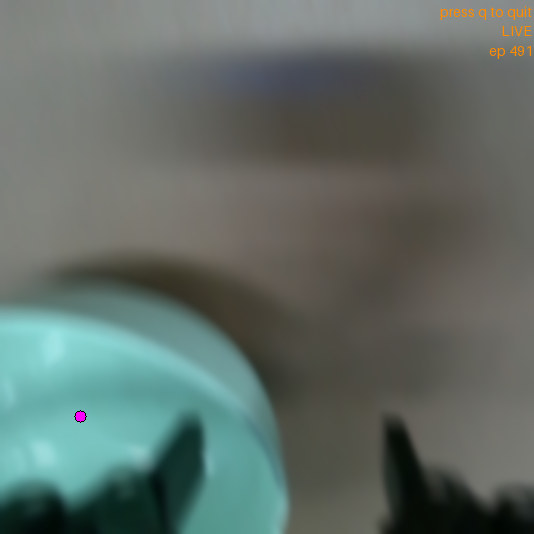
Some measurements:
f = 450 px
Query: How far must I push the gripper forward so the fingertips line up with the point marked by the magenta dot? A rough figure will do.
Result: 1 inch
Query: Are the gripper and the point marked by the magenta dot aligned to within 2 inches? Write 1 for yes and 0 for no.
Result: 0
